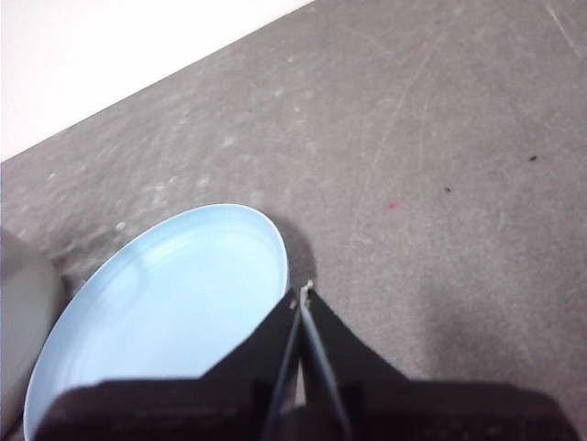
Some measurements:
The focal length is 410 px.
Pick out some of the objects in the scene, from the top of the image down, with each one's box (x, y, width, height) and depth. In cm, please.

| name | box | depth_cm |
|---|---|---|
| light blue plate | [24, 204, 264, 236] | 31.2 |
| gray container | [0, 230, 65, 206] | 30.4 |

